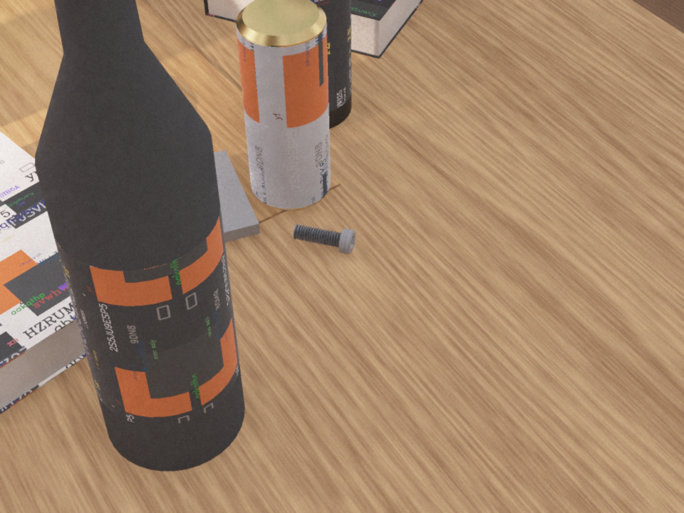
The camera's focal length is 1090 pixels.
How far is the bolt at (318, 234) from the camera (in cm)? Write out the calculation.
Real size ≈ 4.0 cm
Endpoints: (293, 230), (354, 242)
Apparent size = √((354 − 293)² + (242 − 230)²) = 62 px
Depth = focal length × real size ÷ apparent size = 1090 × 4.0 ÷ 62 = 70.3 cm
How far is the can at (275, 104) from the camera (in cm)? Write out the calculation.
Real size ≈ 5.1 cm
Endpoints: (243, 106), (328, 103)
Apparent size = √((328 − 243)² + (106 − 103)²) = 85 px
Depth = focal length × real size ÷ apparent size = 1090 × 5.1 ÷ 85 = 65.4 cm
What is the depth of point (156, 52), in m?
0.847
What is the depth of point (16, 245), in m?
0.647
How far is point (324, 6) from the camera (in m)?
0.705
